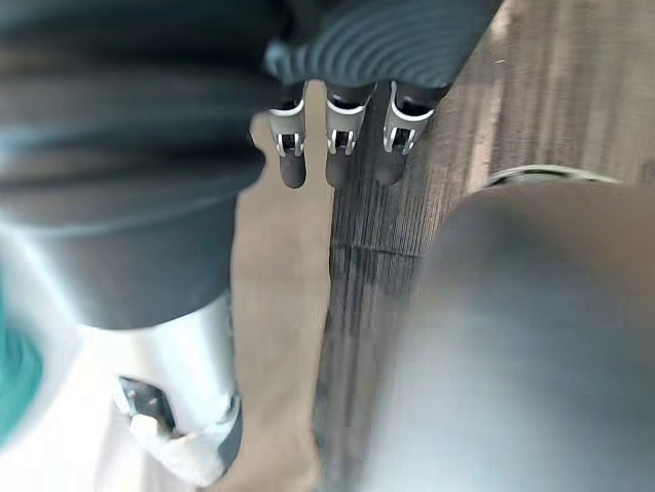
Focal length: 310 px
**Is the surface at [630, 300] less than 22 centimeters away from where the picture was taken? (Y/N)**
Y.

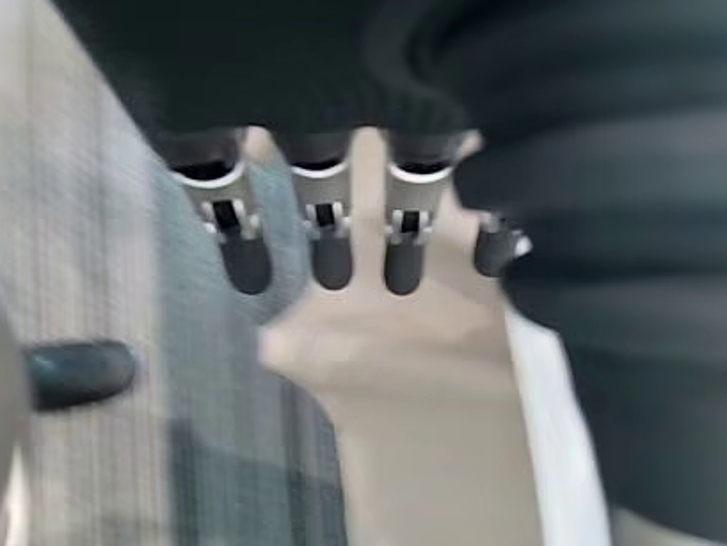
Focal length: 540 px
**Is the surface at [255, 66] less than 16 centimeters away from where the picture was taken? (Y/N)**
Y.

